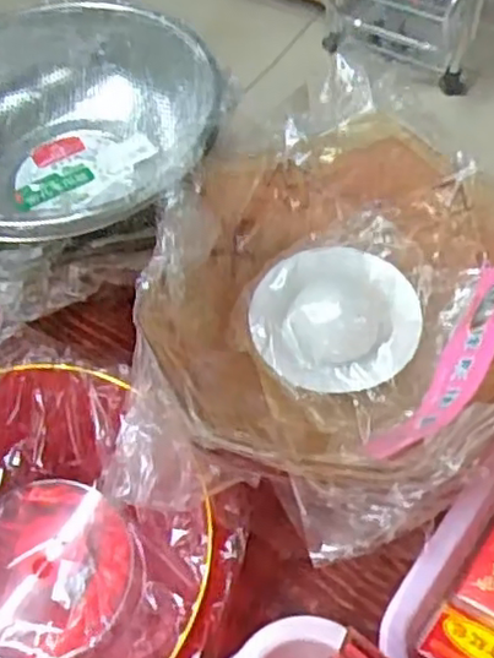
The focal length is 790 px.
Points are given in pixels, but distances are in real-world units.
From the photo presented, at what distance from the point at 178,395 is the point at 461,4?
1146mm

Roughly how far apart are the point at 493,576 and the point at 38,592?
28.9cm

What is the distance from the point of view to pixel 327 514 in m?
0.43

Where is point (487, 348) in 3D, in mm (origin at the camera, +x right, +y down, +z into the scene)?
(149, 12, 494)

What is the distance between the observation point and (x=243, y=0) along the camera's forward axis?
68.19 inches

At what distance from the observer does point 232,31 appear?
1785 millimetres

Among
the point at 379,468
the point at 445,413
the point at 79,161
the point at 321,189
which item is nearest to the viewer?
the point at 379,468

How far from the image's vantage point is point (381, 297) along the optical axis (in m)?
0.56

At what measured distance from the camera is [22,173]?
0.66m

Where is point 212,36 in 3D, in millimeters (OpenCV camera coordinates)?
(-79, -673, 1782)

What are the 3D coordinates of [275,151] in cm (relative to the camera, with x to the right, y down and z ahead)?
(2.1, -13.1, 57.5)

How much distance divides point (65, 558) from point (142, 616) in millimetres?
94

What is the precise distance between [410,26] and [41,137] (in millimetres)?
1036

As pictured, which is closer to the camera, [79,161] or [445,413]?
[445,413]

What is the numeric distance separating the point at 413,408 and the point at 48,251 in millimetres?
266

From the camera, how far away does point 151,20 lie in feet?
2.15

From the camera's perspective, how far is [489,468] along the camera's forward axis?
0.48 meters

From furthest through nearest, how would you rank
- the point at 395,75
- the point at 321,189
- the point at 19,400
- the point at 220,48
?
the point at 220,48 > the point at 395,75 > the point at 321,189 > the point at 19,400

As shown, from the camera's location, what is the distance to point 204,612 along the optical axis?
459 millimetres

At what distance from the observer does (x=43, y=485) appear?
0.56m

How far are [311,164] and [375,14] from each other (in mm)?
1060

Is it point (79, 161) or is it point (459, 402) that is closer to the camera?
point (459, 402)

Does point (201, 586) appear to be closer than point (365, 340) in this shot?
Yes
